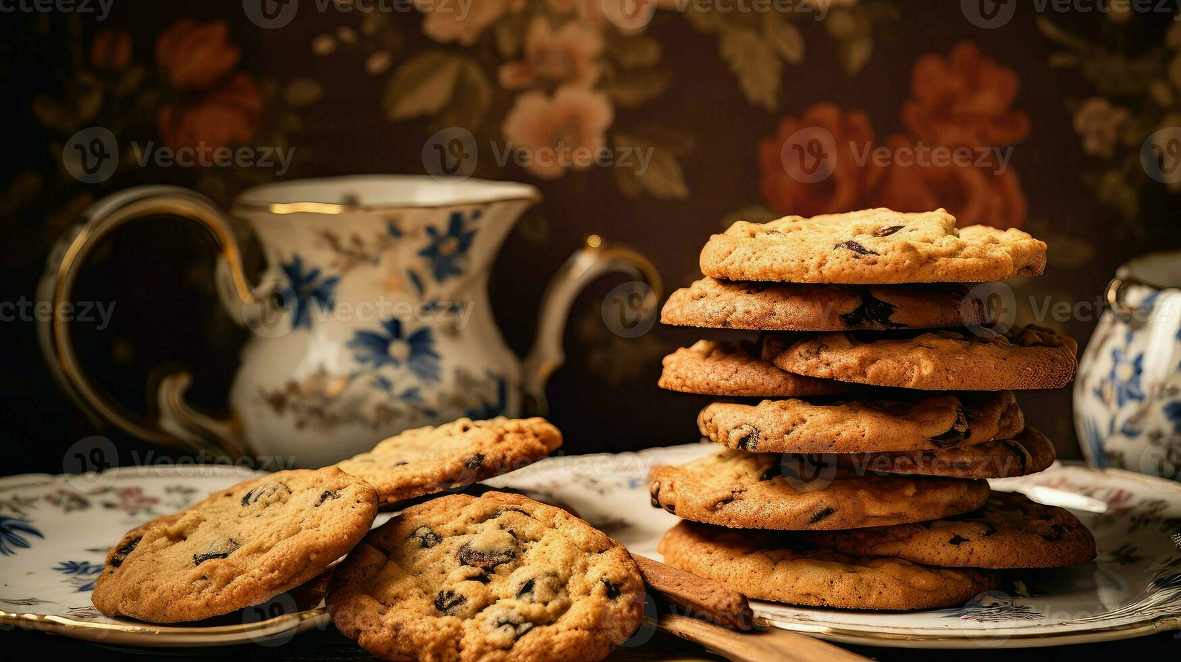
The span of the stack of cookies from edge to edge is 4 in.
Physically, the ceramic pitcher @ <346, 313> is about 7 in in length.
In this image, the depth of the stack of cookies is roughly 14 in.
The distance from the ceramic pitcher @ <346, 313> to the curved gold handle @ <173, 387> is 2 in.
